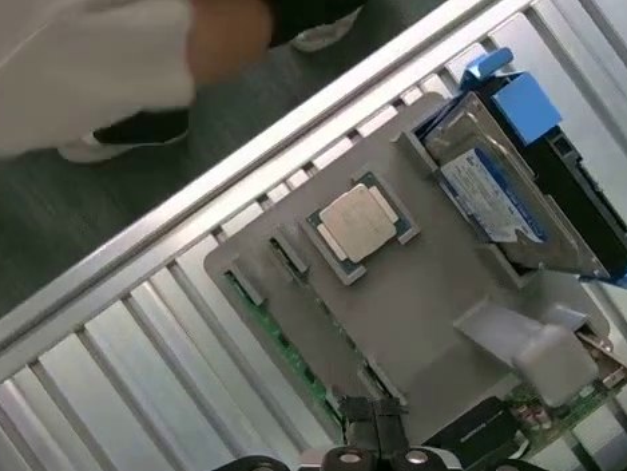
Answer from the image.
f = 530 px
For this image, determine the depth of the ram at (280, 345). A rough figure will do. Answer in a sentence.
=> That's 35 centimeters.
What distance separates pixel (301, 90) from the camera? A rough figure will do. Answer in a sentence.
=> It's 122 centimeters away.
Give the depth of pixel (612, 146) relative to the camera. A rough figure will do. Tell me briefly.
=> Somewhere near 37 centimeters.
Of the two, pixel (504, 90) and pixel (28, 183), which is closest to the camera? Answer in a sentence.
=> The closer one is pixel (504, 90).
Pixel (261, 64) farther than pixel (193, 439) by? A rough figure will do. Tell me briefly.
=> 85 centimeters behind.
How far is pixel (556, 32) from me, looking through this camera? A rough figure will do. Tell me briefly.
=> 37 centimeters from the camera.
